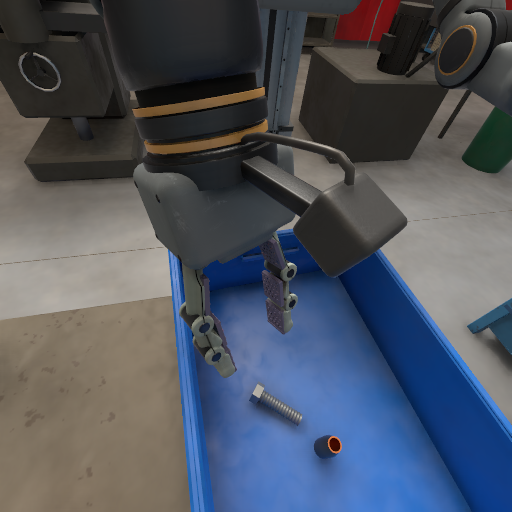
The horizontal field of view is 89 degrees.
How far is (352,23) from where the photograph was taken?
17.122ft

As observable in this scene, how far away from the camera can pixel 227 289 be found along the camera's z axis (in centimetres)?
47.7

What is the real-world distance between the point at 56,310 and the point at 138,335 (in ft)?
4.152

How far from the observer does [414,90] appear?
210.5 centimetres

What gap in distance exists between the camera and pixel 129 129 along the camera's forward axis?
220.8cm

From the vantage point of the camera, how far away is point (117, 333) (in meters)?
0.415

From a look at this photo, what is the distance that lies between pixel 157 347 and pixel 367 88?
2378mm

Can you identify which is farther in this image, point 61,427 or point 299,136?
point 299,136

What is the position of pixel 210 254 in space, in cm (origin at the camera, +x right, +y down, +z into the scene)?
(-2.3, -0.1, 13.2)

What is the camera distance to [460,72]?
378 mm

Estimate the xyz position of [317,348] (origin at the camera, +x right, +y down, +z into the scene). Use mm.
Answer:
(99, 149, 420)

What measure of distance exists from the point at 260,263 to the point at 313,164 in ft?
7.434

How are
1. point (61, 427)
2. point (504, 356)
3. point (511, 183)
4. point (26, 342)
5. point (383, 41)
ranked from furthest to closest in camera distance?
1. point (511, 183)
2. point (383, 41)
3. point (504, 356)
4. point (26, 342)
5. point (61, 427)

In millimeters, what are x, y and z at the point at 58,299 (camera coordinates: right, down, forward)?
(-1049, 231, 1387)

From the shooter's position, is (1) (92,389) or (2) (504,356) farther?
(2) (504,356)

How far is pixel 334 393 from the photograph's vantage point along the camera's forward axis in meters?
0.379

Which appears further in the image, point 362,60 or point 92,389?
point 362,60

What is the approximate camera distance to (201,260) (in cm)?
13.0

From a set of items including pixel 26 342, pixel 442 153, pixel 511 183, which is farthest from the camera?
pixel 442 153

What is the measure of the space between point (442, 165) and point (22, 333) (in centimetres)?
335.6

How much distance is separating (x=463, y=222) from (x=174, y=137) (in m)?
2.614

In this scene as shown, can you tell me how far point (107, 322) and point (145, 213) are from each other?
158.9 cm

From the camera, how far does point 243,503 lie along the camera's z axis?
0.298 m
